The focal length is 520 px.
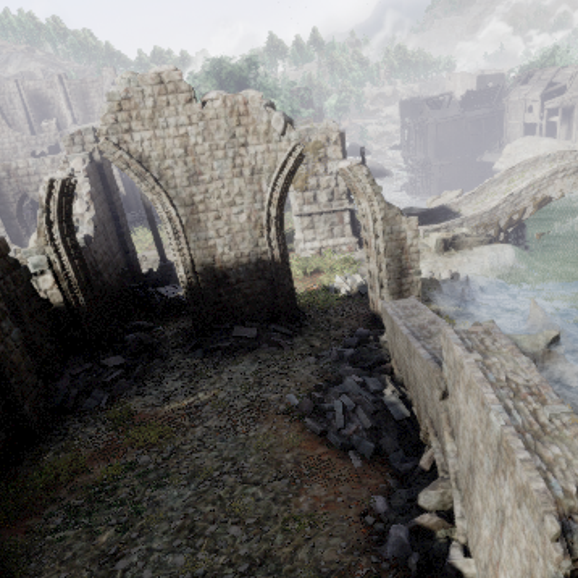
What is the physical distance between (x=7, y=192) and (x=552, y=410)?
3856 cm

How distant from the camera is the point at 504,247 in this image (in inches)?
1080

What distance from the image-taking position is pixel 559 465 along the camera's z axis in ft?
14.2

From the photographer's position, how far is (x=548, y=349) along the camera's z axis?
15.1m

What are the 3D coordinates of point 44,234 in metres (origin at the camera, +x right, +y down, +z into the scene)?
(-6.72, -1.34, 16.20)

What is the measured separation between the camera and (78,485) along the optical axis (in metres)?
10.5

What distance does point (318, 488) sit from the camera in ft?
29.1

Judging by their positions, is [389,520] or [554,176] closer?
[389,520]

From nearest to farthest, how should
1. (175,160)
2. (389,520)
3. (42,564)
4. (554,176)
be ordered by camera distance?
(389,520) < (42,564) < (175,160) < (554,176)

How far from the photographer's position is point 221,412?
40.5 feet

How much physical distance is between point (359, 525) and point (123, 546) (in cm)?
389

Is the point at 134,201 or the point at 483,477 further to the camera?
the point at 134,201

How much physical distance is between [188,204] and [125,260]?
10920 mm

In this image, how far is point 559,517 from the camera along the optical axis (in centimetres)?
383

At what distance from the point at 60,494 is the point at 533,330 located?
16440 millimetres

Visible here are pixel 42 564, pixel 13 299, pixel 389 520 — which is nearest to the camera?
pixel 389 520

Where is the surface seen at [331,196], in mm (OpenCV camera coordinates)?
(2287, -4451, 26787)

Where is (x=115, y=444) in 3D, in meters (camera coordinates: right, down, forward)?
(-3.82, 3.55, 11.85)

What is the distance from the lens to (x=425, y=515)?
695 centimetres

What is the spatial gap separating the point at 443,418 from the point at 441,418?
47 centimetres

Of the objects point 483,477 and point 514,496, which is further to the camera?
point 483,477

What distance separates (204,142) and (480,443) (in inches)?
485

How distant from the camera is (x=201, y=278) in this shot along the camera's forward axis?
55.3ft
